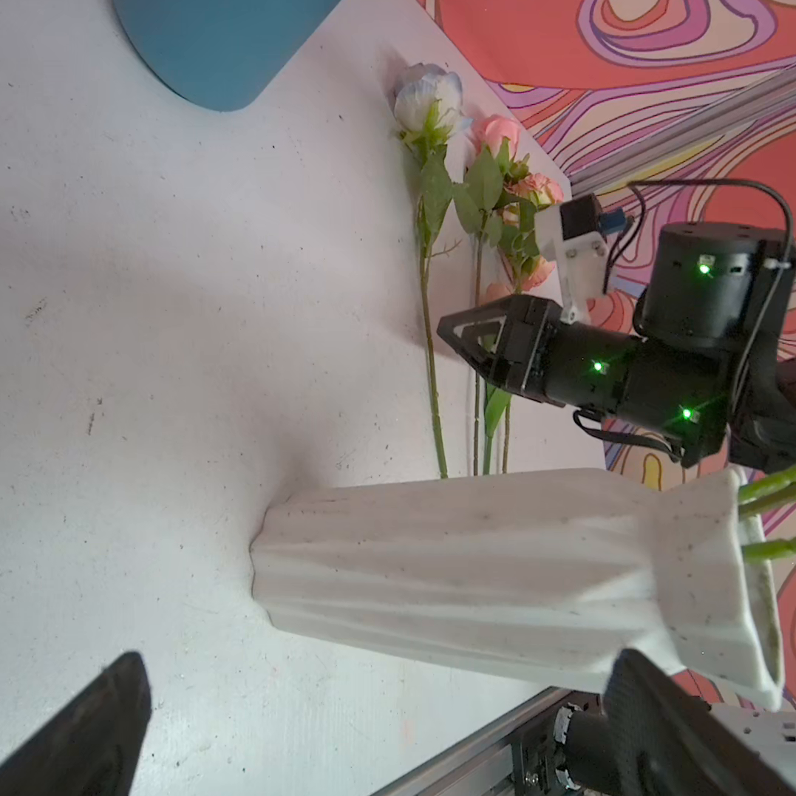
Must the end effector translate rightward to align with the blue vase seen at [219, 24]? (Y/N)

N

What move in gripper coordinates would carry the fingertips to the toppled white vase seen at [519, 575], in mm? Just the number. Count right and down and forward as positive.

(+51, +45, +70)

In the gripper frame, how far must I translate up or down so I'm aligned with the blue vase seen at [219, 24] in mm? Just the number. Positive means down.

-136

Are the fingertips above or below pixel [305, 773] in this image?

above

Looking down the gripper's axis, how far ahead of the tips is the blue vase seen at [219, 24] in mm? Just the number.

258

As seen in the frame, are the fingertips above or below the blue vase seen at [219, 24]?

below

